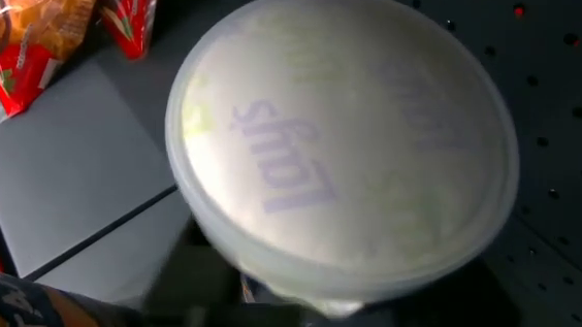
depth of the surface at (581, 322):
0.231 meters
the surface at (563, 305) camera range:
0.235 meters
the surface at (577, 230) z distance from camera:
0.197 meters
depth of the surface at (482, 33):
0.181 meters
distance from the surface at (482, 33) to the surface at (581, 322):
0.203 meters
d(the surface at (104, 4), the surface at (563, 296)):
0.452 meters
